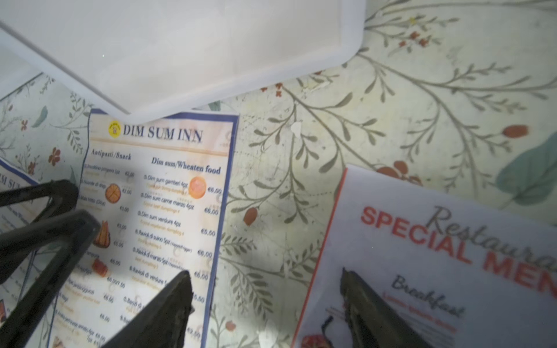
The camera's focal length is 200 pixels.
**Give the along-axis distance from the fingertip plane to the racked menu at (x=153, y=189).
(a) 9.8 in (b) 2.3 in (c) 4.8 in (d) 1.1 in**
b

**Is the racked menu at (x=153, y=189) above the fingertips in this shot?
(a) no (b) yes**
b

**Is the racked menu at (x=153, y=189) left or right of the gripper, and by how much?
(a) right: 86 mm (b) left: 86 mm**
b

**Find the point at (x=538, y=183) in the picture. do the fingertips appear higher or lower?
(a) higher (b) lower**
b

